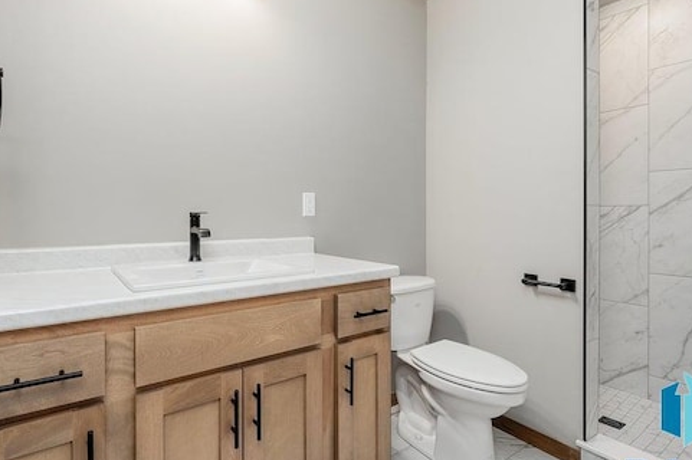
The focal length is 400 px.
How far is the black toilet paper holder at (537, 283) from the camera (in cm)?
180.3
